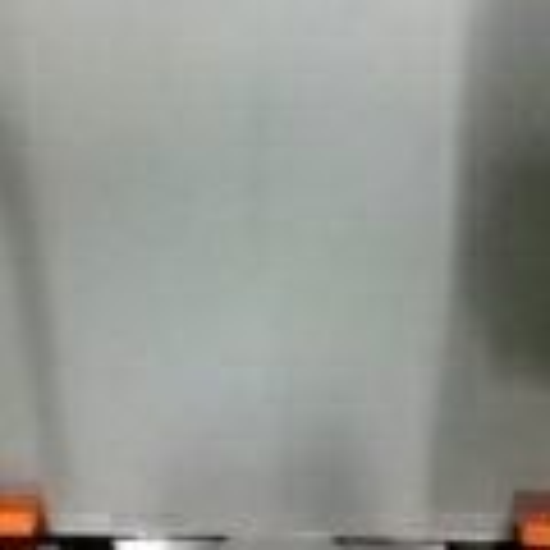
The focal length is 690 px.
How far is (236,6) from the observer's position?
302 mm

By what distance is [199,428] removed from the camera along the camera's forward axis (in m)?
0.369

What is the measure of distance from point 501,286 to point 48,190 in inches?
8.85

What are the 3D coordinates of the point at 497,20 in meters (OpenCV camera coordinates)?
(0.088, -0.122, 0.311)

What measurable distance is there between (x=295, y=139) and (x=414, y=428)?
0.553 ft

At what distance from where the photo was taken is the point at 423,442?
382mm

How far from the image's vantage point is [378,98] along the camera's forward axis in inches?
12.46

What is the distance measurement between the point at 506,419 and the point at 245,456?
144mm

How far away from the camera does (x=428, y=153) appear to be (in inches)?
12.86

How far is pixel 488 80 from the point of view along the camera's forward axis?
12.52 inches

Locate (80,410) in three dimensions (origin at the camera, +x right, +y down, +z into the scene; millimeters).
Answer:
(-112, 58, 360)

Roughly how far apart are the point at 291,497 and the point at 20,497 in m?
0.144

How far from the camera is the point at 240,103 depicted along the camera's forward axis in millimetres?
314

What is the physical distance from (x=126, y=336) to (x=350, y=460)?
0.139 m

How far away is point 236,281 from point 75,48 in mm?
125

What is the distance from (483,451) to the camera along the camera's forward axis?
38.6 cm

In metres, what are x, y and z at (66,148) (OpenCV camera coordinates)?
(-0.104, -0.067, 0.316)

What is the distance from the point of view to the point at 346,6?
304 millimetres
